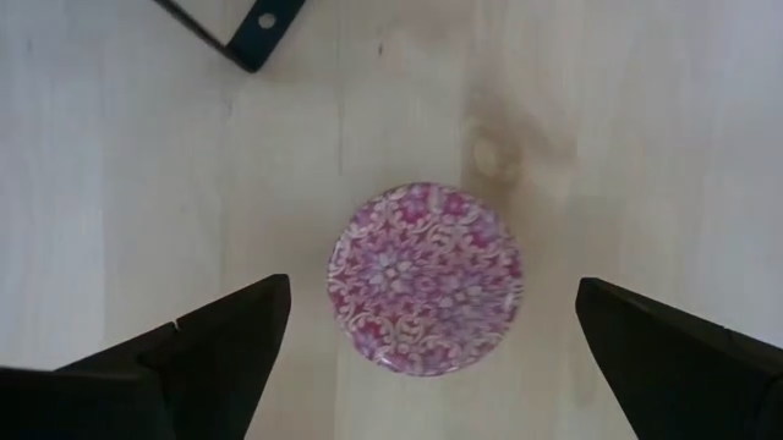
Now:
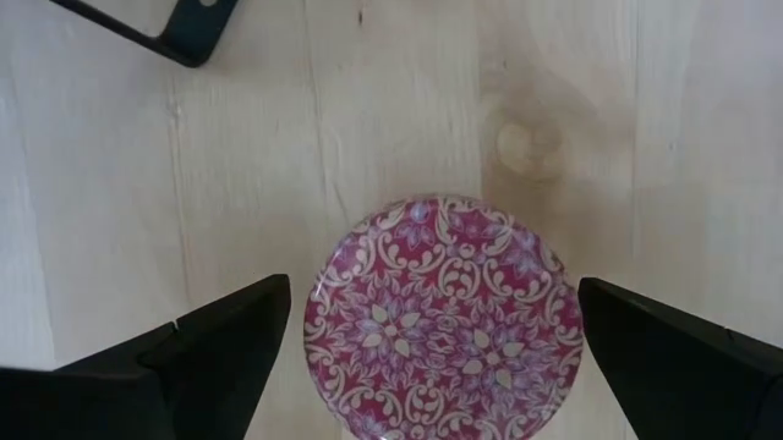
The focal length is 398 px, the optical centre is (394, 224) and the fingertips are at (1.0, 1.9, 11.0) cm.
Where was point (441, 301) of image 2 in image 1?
[427, 253]
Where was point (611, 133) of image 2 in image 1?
[557, 154]
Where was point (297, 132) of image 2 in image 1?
[324, 132]
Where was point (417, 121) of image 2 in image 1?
[415, 132]
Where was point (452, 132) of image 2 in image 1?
[441, 141]
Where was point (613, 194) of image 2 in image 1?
[556, 199]
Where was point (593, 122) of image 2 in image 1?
[546, 145]
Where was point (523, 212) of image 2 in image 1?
[488, 200]
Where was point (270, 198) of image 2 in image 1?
[300, 187]
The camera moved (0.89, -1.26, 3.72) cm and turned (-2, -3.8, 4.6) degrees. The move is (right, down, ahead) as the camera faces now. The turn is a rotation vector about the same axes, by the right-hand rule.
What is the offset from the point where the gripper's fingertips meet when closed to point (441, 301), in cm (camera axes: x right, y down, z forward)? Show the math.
In image 1: (427, 253)
Lens distortion: small
Without the rotation = (427, 253) rotated by (2, 3.8, -4.6) degrees = (455, 235)
Disparity in y = 235 - 301 = -66 px
Pixels from centre = 235 - 224 = 11 px
Depth = (focal length * move down - pixels from centre * move ahead) / disparity = (398 * (-1.26) - 11 * 3.72) / (-66) = (-501.48 - 40.92) / (-66) = -542.4 / (-66) = 8.2 cm
Right of the camera = (x - centre x) * depth / focal length = (441 - 394) * 8.2 / 398 = 1.0 cm
Down from the camera = (y - centre y) * depth / focal length = (301 - 224) * 8.2 / 398 = 1.6 cm
Offset = (right, down, depth) - fingertips = (1.0, 1.6, 8.2) - (1.0, 1.9, 11.0) = (0.0, -0.3, -2.8) cm
Would the fingertips close on that exact spot? maybe
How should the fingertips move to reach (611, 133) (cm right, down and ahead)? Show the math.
In image 1: (557, 154)
Lens distortion: small
Without the rotation = (557, 154) rotated by (2, 3.8, -4.6) degrees = (583, 123)
Disparity in x = 583 - 611 = -28 px
Pixels from centre = 583 - 394 = 189 px
Depth = (focal length * move right - pixels from centre * move ahead) / disparity = (398 * 0.89 - 189 * 3.72) / (-28) = (354.22 - 703.08) / (-28) = -348.86 / (-28) = 12.5 cm
Right of the camera = (x - centre x) * depth / focal length = (611 - 394) * 12.5 / 398 = 6.8 cm
Down from the camera = (y - centre y) * depth / focal length = (133 - 224) * 12.5 / 398 = -2.9 cm
Offset = (right, down, depth) - fingertips = (6.8, -2.9, 12.5) - (1.0, 1.9, 11.0) = (5.8, -4.8, 1.5) cm
Would the fingertips close on that exact spot? no
